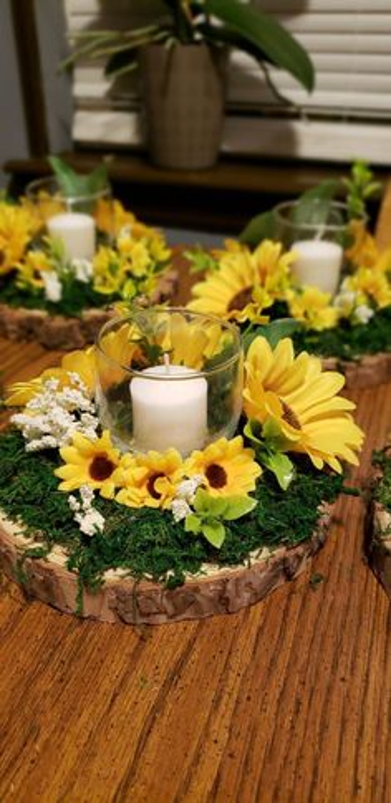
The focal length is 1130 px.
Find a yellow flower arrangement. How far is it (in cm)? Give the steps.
Position in the image: (300, 403)
Opposite edges: (251, 345), (355, 462)
Span in pixels = sqrt((355 - 251)^2 + (462 - 345)^2) = 157 px
Real span: about 8.2 cm
Depth = focal length * real span / span in pixels = 1130 * 8.2 / 157 = 59.0 cm
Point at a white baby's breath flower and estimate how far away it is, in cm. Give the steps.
Position in the image: (57, 416)
Opposite edges: (22, 432), (90, 399)
Span in pixels = sqrt((90 - 22)^2 + (432 - 399)^2) = 76 px
Real span: about 4.0 cm
Depth = focal length * real span / span in pixels = 1130 * 4.0 / 76 = 59.5 cm
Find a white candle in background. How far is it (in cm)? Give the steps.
Position in the image: (169, 409)
Opposite edges: (168, 365), (169, 447)
Span in pixels = sqrt((169 - 168)^2 + (447 - 365)^2) = 82 px
Real span: about 4.2 cm
Depth = focal length * real span / span in pixels = 1130 * 4.2 / 82 = 57.9 cm
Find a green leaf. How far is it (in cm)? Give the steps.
Position in the image: (272, 331)
Opposite edges: (242, 340), (300, 323)
Span in pixels = sqrt((300 - 242)^2 + (340 - 323)^2) = 60 px
Real span: about 3.3 cm
Depth = focal length * real span / span in pixels = 1130 * 3.3 / 60 = 62.1 cm
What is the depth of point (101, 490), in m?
0.563
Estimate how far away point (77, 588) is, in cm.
55.0
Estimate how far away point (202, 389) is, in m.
0.576
